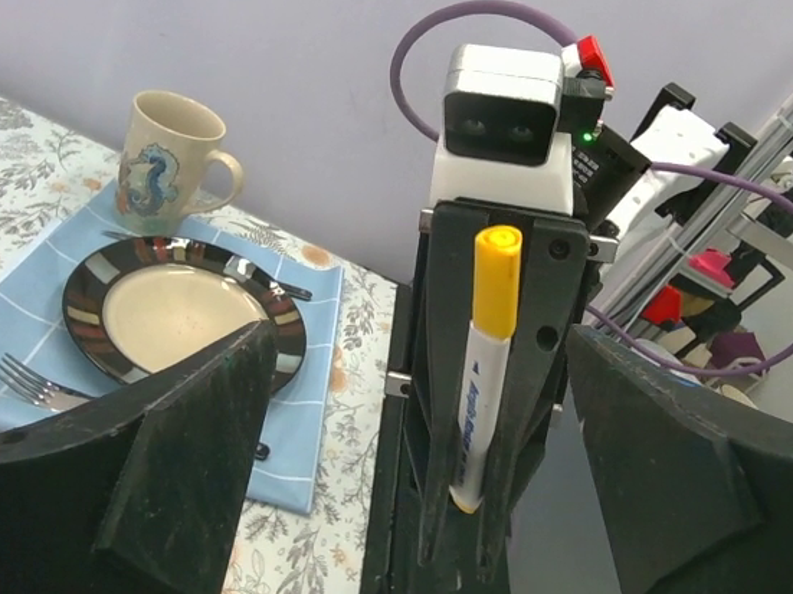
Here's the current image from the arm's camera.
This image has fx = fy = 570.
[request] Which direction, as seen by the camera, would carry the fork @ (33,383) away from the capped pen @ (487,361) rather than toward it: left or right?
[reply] left
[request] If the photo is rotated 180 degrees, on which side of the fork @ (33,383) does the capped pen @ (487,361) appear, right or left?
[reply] left
